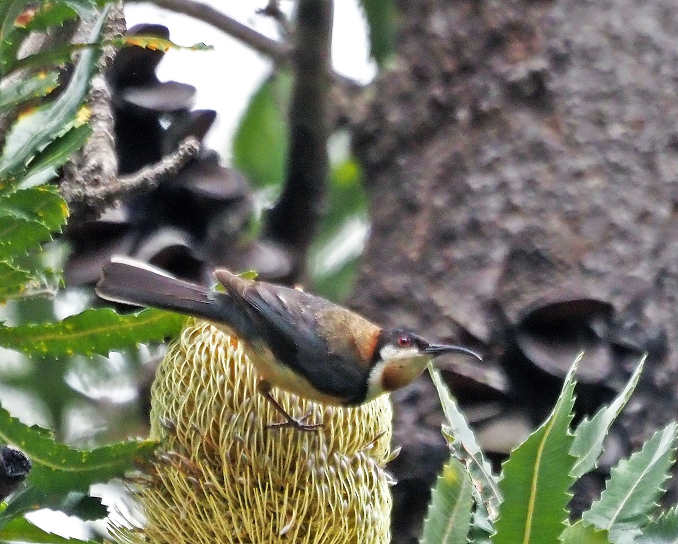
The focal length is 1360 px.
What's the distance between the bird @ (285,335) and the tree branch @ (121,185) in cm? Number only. 10.6
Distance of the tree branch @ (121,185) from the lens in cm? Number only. 53.7
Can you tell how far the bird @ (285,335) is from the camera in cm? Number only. 59.7
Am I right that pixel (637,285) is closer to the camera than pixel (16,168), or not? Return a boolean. False
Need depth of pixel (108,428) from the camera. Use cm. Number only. 72.0
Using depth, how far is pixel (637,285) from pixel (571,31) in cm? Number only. 14.8
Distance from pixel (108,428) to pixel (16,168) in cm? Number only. 26.8
